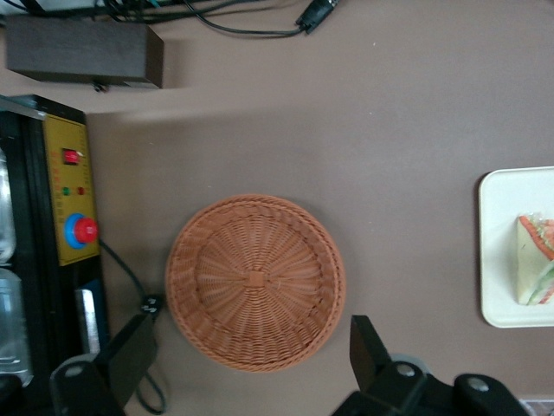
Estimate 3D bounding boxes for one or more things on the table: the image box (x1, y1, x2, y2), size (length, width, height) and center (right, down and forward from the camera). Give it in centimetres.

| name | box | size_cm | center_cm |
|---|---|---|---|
| black rectangular box | [6, 16, 164, 88] | [22.7, 8.6, 7.2] | [-30.5, -24.7, 55.7] |
| brown wicker basket | [166, 195, 345, 372] | [28.3, 28.1, 5.8] | [-3.5, 12.3, 56.5] |

